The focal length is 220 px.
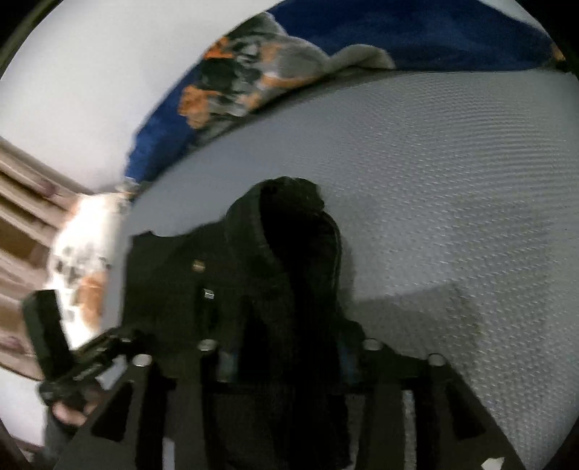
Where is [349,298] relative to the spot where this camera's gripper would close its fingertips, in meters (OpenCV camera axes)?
(0.040, -0.001, 0.012)

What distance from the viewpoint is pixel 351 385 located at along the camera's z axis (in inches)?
2.67

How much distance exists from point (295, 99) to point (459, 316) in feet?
0.926

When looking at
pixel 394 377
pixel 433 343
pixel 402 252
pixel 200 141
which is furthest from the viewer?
pixel 200 141

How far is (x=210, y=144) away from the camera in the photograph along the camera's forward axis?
32.6 cm

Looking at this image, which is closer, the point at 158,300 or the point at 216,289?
the point at 216,289

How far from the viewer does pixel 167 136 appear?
1.027 ft

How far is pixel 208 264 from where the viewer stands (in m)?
0.158

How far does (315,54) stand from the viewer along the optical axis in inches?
6.78

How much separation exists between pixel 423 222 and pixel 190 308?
0.178m

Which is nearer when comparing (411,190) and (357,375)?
(357,375)

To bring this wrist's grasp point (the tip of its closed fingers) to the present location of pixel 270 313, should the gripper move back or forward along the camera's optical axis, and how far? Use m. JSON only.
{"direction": "back", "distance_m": 0.026}

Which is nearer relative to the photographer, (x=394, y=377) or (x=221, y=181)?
(x=394, y=377)

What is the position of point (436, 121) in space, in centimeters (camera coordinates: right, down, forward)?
(12.6, -10.5, 13.8)

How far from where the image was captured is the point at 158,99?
1.081ft

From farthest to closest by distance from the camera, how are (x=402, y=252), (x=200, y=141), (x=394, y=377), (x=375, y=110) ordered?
(x=200, y=141) > (x=375, y=110) > (x=402, y=252) > (x=394, y=377)

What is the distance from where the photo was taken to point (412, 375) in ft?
0.213

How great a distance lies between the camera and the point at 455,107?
12.9 cm

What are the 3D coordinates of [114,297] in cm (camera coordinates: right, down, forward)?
(-39.2, 11.9, 39.3)

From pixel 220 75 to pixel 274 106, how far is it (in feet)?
0.282

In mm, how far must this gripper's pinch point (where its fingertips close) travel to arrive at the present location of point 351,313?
42

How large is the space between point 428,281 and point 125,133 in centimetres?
65.4

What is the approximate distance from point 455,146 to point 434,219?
6.8 centimetres

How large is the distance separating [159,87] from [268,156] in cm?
31.4

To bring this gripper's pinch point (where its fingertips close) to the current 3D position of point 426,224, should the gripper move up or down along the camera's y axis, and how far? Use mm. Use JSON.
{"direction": "up", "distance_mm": 50}

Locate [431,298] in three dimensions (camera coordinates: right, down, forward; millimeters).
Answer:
(86, 32, 112)

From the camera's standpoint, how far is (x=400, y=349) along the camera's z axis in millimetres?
112
